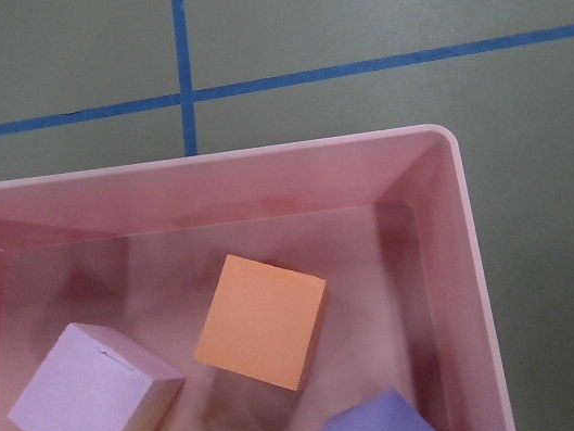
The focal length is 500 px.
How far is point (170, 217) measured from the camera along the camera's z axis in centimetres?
34.7

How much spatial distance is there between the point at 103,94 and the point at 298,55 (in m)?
0.162

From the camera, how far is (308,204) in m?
0.348

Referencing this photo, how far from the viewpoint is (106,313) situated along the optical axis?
360mm

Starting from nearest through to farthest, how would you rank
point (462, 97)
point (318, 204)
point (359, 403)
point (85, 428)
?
1. point (85, 428)
2. point (359, 403)
3. point (318, 204)
4. point (462, 97)

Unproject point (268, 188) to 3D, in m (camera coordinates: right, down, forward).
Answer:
(-0.012, -0.017, 0.315)

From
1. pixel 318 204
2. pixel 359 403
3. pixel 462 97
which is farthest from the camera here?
pixel 462 97

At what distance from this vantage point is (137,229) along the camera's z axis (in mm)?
364

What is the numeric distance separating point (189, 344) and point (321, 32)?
26.2 centimetres

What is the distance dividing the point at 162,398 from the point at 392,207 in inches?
7.80

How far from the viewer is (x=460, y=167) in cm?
25.6

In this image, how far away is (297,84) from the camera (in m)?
0.394

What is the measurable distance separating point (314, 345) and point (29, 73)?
1.075 ft

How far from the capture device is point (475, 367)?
259 millimetres

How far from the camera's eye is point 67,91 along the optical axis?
1.366 feet

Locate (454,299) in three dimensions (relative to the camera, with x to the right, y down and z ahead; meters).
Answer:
(0.095, 0.048, 0.283)

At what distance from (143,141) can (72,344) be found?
0.168m

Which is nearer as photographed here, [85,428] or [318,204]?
[85,428]

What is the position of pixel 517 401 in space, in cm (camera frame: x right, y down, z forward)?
(14.7, 11.9, 31.6)

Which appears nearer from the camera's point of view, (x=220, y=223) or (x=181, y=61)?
(x=220, y=223)

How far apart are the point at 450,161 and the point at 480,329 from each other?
0.087m

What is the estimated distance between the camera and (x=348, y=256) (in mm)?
350
